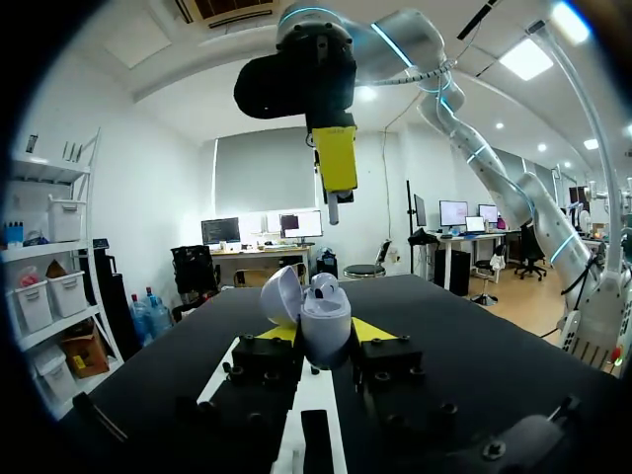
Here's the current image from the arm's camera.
How far off is pixel (213, 285) from whoever took this picture? Round it. Spell it out. One hundred ninety-six centimetres
I need to know: is pixel (379, 180) nearer the camera than pixel (235, 344) is? No
Is pixel (476, 99) nearer to the camera than pixel (272, 206), or the other way round? Pixel (476, 99)
